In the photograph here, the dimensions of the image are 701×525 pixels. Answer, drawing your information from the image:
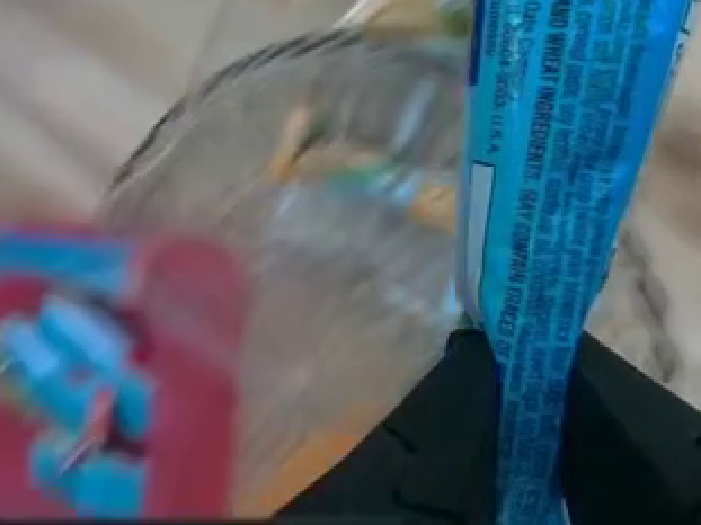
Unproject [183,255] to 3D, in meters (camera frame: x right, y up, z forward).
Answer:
(-0.096, 0.004, 0.458)

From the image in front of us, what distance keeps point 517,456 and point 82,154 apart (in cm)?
47.3

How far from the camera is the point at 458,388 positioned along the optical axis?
82 mm

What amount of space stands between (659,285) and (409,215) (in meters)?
0.131

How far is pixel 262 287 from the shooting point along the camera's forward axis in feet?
1.410

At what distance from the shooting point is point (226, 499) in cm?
43.7

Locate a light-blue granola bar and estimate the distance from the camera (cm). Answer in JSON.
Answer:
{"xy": [569, 111], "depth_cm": 8.3}

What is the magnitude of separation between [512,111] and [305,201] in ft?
1.091

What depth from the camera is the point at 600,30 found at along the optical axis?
81 mm

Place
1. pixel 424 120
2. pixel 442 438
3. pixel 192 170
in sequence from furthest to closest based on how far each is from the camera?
pixel 192 170 > pixel 424 120 > pixel 442 438

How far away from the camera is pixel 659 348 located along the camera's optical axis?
317 mm

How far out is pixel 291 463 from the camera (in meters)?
0.341

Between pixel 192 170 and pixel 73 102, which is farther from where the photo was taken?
pixel 73 102

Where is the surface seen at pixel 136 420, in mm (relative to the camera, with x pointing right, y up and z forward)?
(-116, -88, 435)

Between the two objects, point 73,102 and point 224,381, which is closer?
point 224,381

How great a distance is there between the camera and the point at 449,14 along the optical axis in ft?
1.204

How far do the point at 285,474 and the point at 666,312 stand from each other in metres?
0.188

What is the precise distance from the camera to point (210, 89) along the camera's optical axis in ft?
1.488
